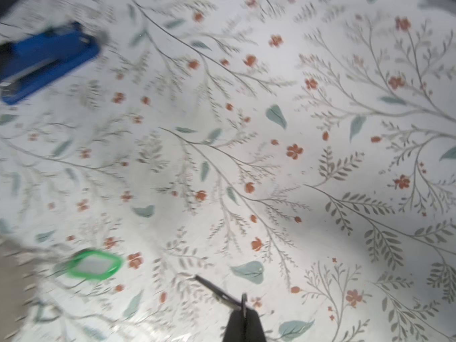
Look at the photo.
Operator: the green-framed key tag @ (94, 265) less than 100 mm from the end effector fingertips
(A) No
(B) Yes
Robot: A
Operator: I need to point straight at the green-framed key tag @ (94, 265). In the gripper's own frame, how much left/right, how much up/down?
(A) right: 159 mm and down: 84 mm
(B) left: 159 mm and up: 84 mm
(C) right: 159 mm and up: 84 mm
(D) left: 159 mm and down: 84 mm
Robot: D
